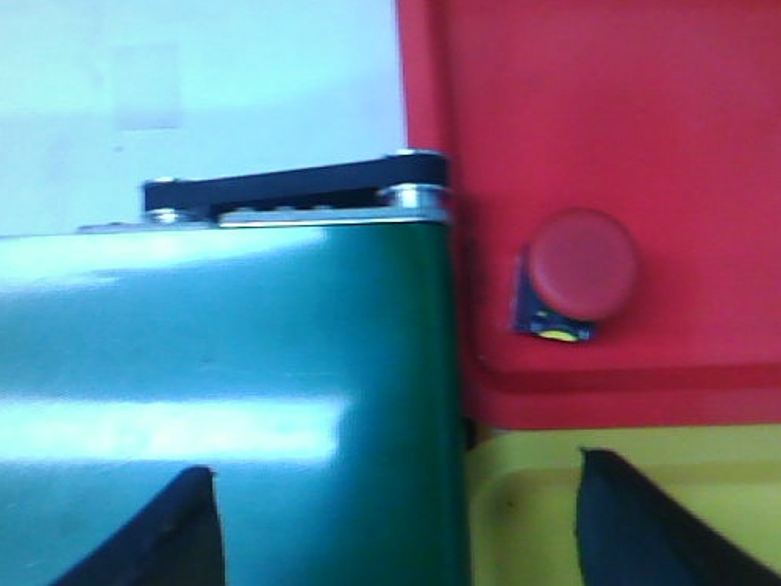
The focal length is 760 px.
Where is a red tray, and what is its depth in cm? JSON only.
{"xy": [702, 99], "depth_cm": 35.2}
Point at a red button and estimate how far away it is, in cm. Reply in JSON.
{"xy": [580, 255], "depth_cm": 26.3}
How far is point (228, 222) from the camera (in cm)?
27.4
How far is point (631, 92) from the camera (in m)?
0.353
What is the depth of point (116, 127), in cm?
35.3
